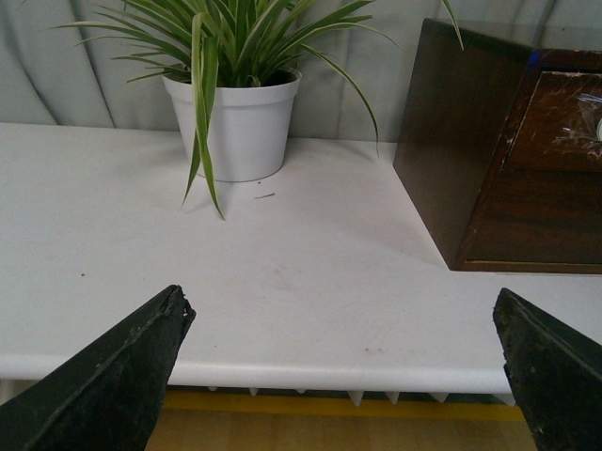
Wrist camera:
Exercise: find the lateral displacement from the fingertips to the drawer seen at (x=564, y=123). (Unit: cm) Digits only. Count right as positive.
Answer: 20.8
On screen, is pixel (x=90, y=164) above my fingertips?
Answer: yes
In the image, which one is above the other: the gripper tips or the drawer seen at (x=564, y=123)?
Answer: the drawer seen at (x=564, y=123)
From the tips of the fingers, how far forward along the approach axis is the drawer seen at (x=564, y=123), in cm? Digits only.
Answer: 22.9
